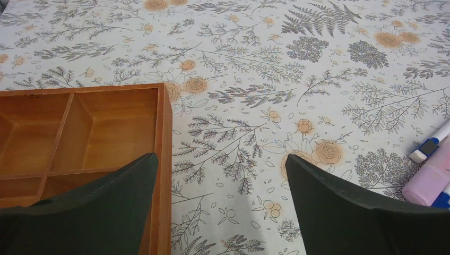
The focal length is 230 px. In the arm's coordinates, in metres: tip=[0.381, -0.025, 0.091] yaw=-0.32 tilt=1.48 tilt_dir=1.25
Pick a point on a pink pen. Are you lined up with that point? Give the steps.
Pink pen: at (424, 188)
Where the gripper would land, going straight down: (219, 199)
Gap right in the image ≈ 0.191 m
Gap up in the image ≈ 0.006 m
Image right, in the arm's axes = (cos(yaw), sin(yaw)) = (cos(-0.32), sin(-0.32)) = (0.949, -0.315)
Image up, in the arm's axes = (-sin(yaw), cos(yaw)) = (0.315, 0.949)
Move = gap right × image right + gap up × image up = 0.191 × (0.949, -0.315) + 0.006 × (0.315, 0.949) = (0.183, -0.054) m
Goal = tip + move = (0.381, -0.025) + (0.183, -0.054) = (0.564, -0.079) m
Distance to move = √(0.183² + (-0.054)²) = 0.191 m
Lined up (within 0.02 m)? 0.191 ≥ 0.02, so no
